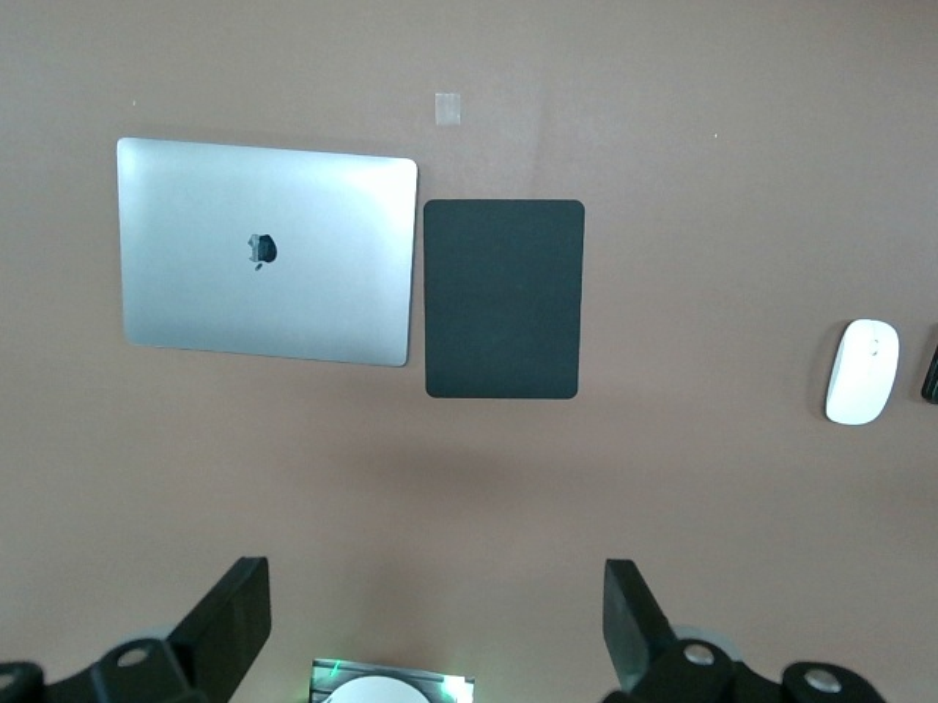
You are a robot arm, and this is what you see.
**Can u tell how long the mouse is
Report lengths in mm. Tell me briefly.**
The overall length of the mouse works out to 110 millimeters.

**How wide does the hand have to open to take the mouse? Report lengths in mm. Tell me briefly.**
The breadth of the mouse is about 62 millimeters.

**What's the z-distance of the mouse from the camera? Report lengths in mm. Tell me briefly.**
Along the camera's viewing axis, the mouse is 576 millimeters out.

